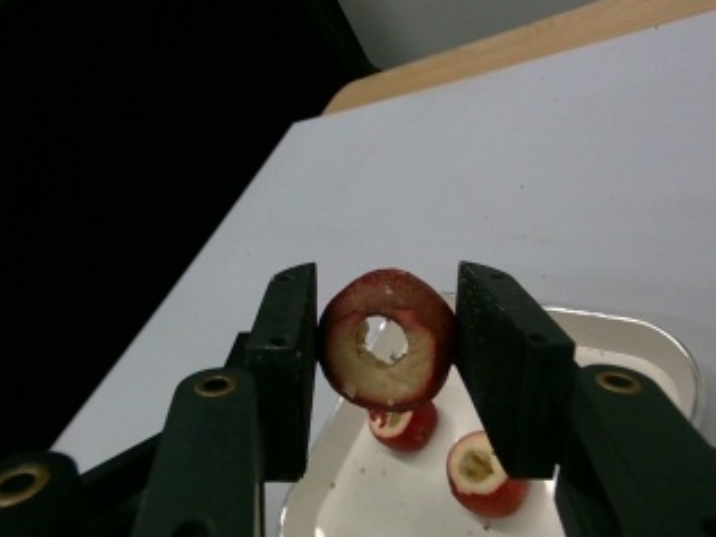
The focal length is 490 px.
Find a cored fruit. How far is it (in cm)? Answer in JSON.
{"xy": [390, 386], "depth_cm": 8.1}
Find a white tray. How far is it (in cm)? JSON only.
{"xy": [372, 497], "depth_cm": 23.0}
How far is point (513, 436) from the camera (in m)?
0.076
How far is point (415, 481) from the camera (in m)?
0.221
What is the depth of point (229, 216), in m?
0.574
